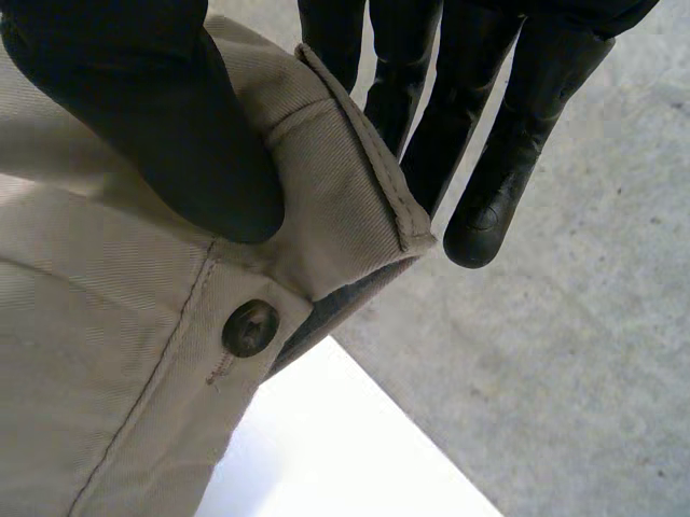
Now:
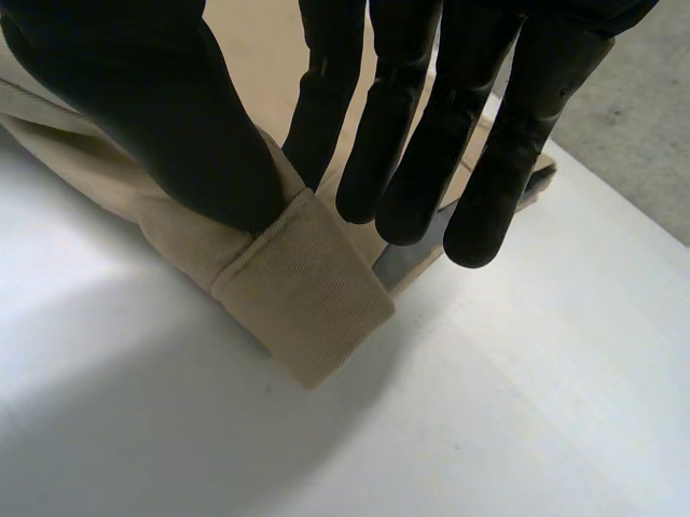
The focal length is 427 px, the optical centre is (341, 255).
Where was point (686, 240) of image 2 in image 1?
[422, 425]
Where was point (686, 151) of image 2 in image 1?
[417, 350]
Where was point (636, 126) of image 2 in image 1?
[383, 324]
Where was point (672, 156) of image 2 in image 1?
[408, 353]
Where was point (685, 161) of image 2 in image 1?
[417, 358]
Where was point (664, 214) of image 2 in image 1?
[406, 401]
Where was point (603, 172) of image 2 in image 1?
[361, 359]
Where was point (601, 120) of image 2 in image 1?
[358, 314]
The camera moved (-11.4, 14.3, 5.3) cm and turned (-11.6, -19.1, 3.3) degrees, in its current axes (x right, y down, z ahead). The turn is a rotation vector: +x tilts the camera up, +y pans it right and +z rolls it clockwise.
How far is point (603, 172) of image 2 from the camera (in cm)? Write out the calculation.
Match in image 1: (361, 359)
Lens distortion: small
Without the rotation = (361, 359) rotated by (11.6, 19.1, -3.3) degrees = (513, 269)
Parallax in y = 269 - 172 = 97 px
Pixels from centre = 269 - 255 = 14 px
Depth = (focal length * move down - pixels from centre * move ahead) / parallax = (427 * 14.3 - 14 * 5.3) / 97 = (6106.1 - 74.2) / 97 = 6031.9 / 97 = 62.2 cm
